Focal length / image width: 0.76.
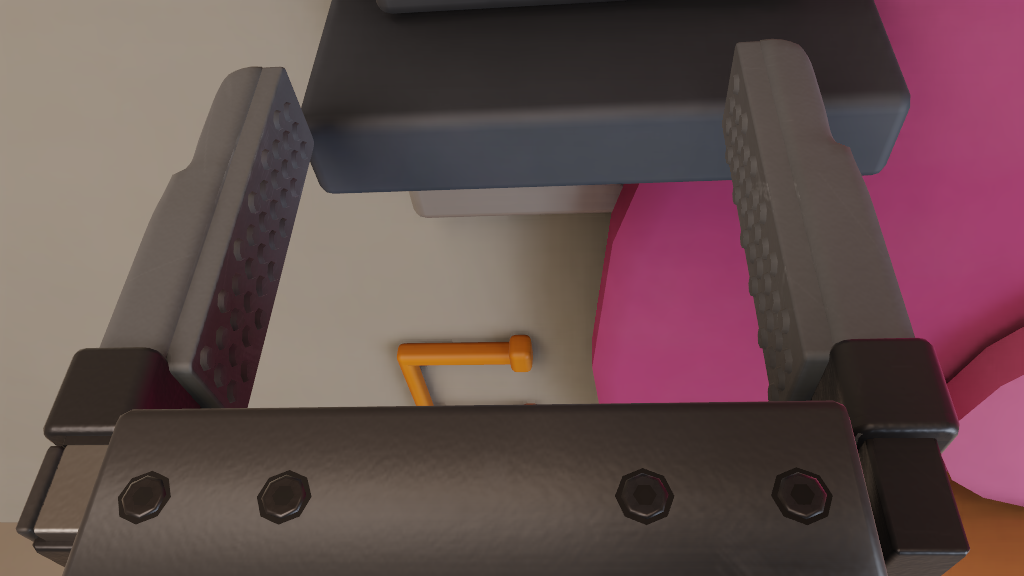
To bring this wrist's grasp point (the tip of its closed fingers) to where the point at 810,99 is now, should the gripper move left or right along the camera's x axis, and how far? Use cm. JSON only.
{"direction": "right", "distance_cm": 4.1}

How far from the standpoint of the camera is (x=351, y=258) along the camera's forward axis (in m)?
0.314

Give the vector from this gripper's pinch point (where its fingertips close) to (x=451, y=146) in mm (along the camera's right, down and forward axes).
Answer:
(-11, 5, 18)

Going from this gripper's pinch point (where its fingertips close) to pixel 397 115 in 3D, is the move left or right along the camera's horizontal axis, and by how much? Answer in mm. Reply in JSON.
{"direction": "left", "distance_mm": 20}

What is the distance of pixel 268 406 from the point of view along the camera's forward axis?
16.75 inches

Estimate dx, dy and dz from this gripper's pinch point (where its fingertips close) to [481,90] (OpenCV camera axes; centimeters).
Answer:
(-0.5, -0.5, 1.7)

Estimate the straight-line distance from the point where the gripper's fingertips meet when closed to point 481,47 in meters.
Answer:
0.029

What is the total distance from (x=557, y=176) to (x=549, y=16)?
33mm

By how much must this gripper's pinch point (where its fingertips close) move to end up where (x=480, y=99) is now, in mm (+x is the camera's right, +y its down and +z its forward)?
(-5, -3, 15)

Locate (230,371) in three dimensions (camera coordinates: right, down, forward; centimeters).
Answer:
(-3.6, 1.1, 10.1)

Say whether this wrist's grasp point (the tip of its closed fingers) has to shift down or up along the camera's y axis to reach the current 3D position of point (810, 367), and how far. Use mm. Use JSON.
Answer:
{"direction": "down", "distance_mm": 40}

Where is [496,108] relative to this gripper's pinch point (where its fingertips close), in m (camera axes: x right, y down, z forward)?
(-0.002, -0.001, 0.014)

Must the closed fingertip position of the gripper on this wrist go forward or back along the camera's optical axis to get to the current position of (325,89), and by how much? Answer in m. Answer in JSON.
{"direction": "forward", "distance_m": 0.021}

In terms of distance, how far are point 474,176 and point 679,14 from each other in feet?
0.166

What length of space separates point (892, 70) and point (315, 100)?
10.4 cm

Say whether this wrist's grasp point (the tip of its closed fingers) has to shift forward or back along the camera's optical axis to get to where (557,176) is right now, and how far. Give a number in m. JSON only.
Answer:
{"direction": "forward", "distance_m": 0.024}

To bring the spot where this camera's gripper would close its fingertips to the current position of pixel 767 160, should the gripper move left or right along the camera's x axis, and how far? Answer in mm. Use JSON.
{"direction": "right", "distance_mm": 34}

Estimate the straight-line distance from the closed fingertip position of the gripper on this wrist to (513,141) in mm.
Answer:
17

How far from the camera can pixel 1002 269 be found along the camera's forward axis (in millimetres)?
239

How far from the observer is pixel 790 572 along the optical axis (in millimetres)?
62
